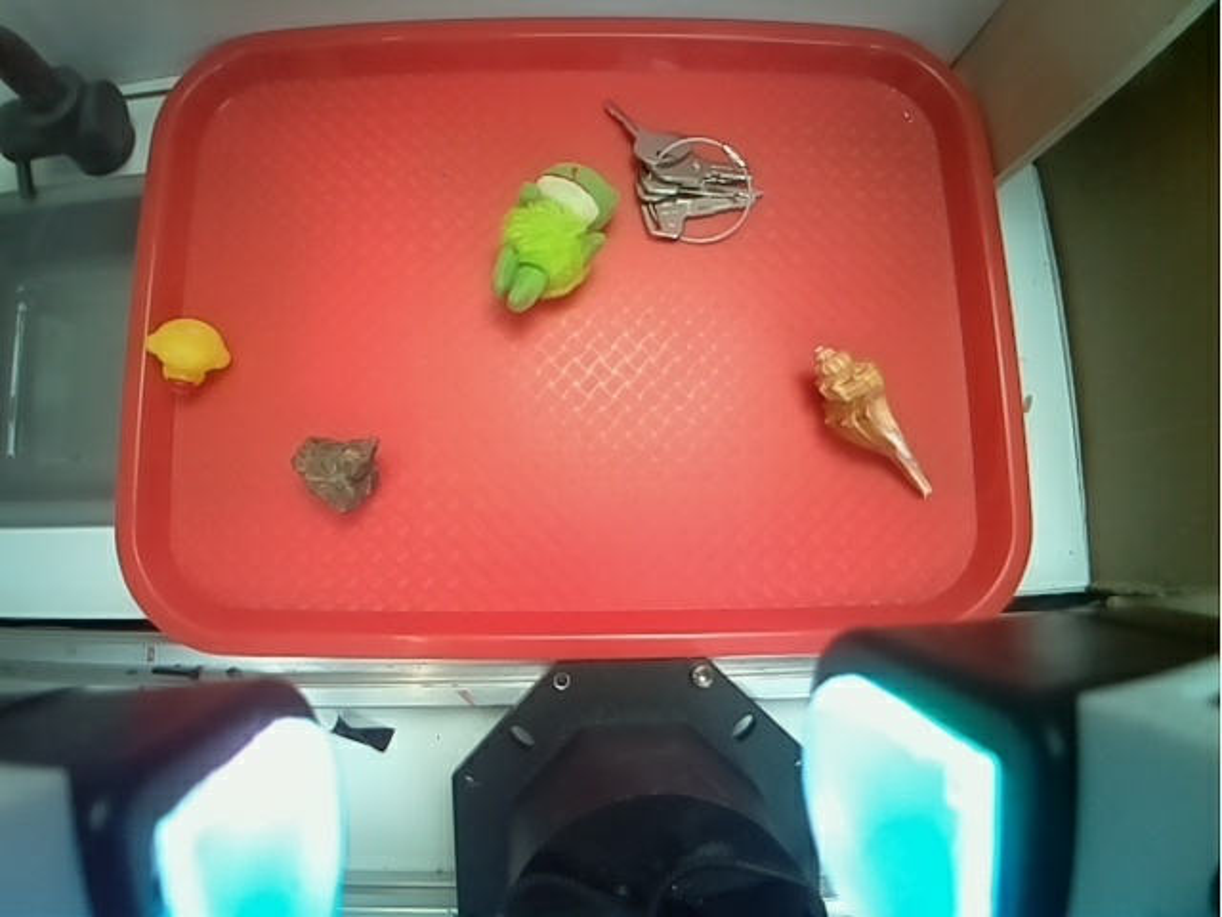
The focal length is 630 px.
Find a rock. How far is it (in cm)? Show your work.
Position in the image: (338, 472)
Endpoints: (298, 475), (377, 475)
Size in pixels = 377 - 298 = 79 px
Actual size ~ 3.2 cm
Distance = focal length * actual size / size in pixels = 630 * 3.2 / 79 = 25.5 cm
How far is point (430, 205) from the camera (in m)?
0.297
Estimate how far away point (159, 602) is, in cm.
26.8
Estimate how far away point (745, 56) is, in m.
0.299
